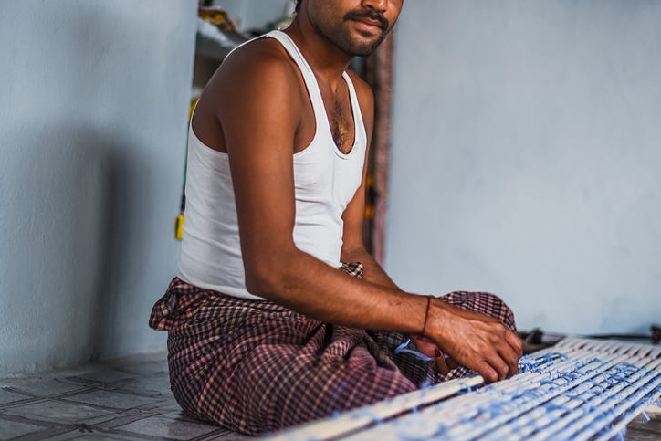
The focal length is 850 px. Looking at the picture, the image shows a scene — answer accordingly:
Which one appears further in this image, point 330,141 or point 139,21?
point 139,21

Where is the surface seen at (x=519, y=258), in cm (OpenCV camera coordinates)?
(85, 17, 383)

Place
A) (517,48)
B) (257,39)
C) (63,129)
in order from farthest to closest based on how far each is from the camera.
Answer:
(517,48)
(63,129)
(257,39)

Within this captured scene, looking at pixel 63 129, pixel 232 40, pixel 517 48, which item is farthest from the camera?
pixel 517 48

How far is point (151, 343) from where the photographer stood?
2.93m

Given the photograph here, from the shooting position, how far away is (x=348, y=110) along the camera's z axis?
2152mm

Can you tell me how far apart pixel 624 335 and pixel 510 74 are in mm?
1281

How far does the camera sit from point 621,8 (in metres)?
3.66

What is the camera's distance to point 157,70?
2808 millimetres

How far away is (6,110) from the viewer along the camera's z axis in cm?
221

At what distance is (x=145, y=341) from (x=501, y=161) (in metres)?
1.86

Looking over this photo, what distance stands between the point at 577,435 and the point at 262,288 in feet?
2.05

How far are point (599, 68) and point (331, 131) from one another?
84.0 inches

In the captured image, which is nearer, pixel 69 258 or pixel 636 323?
pixel 69 258

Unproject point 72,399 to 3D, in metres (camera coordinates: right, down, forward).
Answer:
(-0.63, 0.43, 2.09)

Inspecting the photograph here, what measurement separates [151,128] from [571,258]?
194 cm

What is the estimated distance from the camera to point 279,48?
1872mm

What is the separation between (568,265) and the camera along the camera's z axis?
12.2 ft

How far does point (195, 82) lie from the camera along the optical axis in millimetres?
3709

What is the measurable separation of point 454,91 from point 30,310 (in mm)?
2349

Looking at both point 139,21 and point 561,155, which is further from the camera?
point 561,155

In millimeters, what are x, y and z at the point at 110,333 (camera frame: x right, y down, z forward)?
(-693, 356, 2699)

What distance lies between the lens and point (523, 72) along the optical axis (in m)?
3.87
